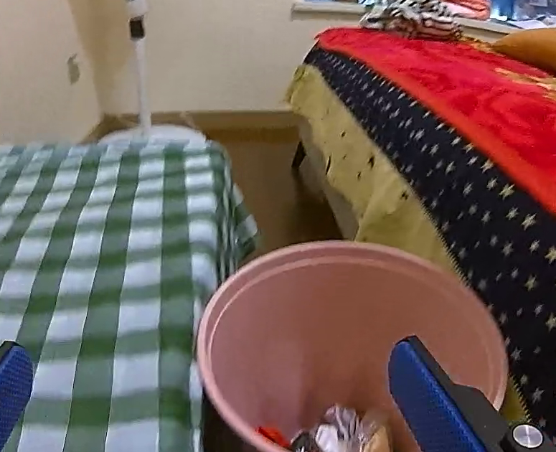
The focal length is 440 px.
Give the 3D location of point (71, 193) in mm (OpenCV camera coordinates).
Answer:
(-256, -41, 506)

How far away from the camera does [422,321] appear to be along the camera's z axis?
408 mm

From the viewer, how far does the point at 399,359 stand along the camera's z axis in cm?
10.9

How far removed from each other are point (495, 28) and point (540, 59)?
3.255 feet

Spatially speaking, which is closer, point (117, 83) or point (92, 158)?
point (92, 158)

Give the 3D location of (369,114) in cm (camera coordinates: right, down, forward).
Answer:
(14.4, -17.0, 65.8)

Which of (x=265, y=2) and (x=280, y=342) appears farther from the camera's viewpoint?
(x=265, y=2)

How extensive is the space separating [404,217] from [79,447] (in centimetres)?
41.6

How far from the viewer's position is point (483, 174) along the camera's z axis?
1.180 ft

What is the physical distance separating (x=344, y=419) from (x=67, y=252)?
0.350 metres

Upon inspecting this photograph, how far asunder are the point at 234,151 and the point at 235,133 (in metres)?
0.160

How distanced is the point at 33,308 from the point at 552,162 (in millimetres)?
450

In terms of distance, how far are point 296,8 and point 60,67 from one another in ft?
2.805

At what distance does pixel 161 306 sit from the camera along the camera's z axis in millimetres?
329

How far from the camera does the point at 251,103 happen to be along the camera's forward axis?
5.389ft

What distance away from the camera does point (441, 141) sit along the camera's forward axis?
0.433 metres

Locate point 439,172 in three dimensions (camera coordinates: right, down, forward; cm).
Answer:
(16.6, -5.3, 42.8)

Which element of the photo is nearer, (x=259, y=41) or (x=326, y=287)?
(x=326, y=287)

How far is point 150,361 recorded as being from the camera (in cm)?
27.8

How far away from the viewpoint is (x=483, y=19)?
153.7 centimetres

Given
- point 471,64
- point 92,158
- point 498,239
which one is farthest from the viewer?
point 471,64

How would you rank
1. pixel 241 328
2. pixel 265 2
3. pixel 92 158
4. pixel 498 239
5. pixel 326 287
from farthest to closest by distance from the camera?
pixel 265 2 → pixel 92 158 → pixel 326 287 → pixel 241 328 → pixel 498 239

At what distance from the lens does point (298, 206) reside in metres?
1.242
